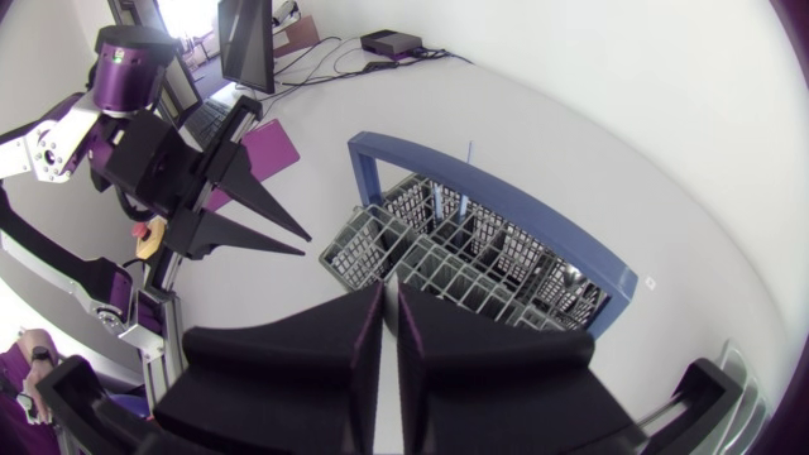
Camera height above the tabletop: 325mm
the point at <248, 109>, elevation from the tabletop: 249mm
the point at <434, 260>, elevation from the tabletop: 135mm
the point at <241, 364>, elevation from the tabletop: 286mm
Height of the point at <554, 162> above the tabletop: 0mm
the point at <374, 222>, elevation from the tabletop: 132mm
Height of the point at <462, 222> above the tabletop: 126mm
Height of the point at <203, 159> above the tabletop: 245mm
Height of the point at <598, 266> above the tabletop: 217mm
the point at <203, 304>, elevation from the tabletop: 0mm
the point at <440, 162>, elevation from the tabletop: 218mm
